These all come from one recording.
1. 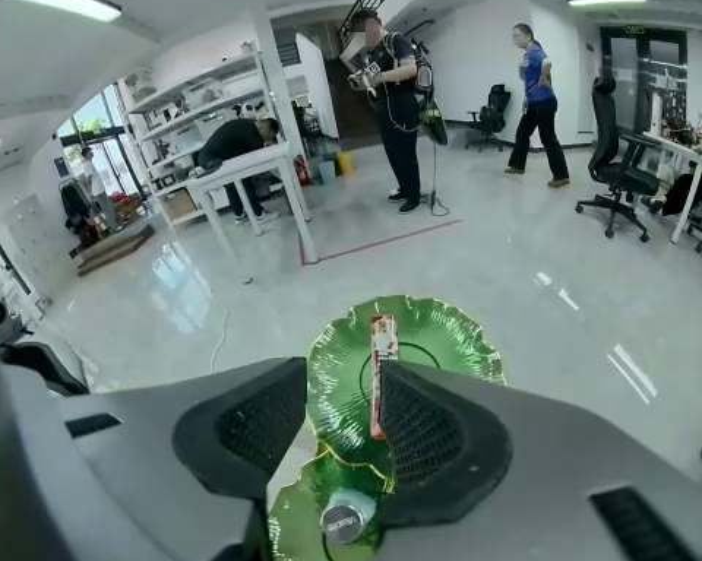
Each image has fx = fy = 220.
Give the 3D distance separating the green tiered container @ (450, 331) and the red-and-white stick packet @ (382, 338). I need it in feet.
0.2 feet.
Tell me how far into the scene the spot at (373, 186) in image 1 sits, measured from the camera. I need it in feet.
8.0 feet.
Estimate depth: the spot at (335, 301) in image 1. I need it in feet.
4.0 feet.
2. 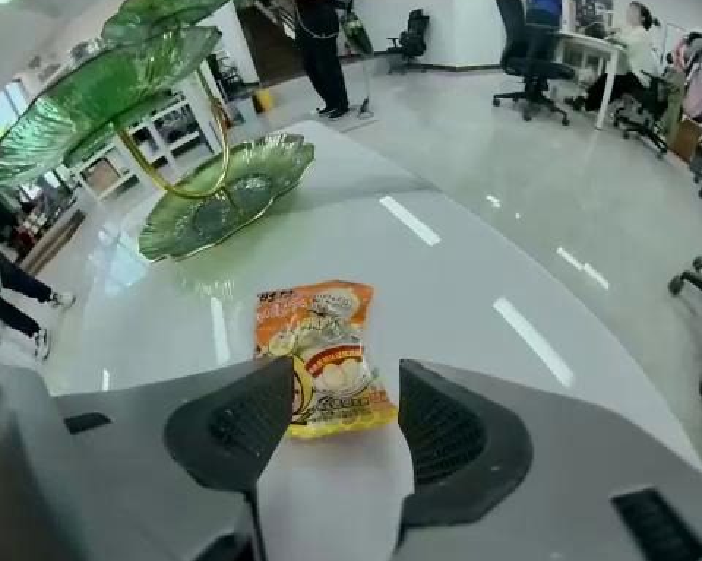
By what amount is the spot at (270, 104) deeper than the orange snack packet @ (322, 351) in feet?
7.5 feet.
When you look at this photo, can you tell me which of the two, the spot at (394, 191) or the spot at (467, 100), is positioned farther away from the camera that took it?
The spot at (467, 100).
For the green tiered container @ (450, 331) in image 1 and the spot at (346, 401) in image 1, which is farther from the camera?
The green tiered container @ (450, 331) in image 1.
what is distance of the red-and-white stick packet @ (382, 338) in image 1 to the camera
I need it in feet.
0.7 feet.
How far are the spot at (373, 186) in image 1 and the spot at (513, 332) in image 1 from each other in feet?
6.9 feet.
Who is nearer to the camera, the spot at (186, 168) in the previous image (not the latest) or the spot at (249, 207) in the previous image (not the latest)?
The spot at (249, 207) in the previous image (not the latest).
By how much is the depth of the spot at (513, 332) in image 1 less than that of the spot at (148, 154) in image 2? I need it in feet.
3.5 feet.
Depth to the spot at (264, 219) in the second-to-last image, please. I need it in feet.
7.4 feet.
